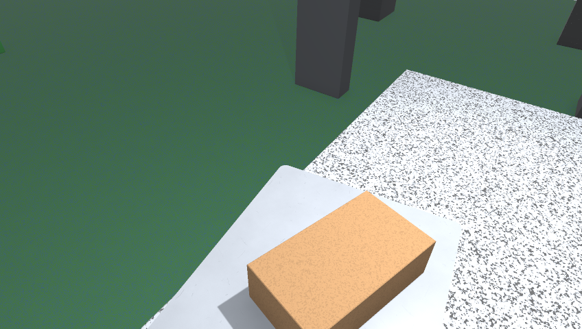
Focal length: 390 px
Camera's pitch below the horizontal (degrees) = 40
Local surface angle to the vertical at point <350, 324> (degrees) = 0
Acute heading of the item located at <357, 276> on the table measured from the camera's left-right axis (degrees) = 39
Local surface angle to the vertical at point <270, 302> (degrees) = 0
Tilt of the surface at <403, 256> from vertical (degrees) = 90
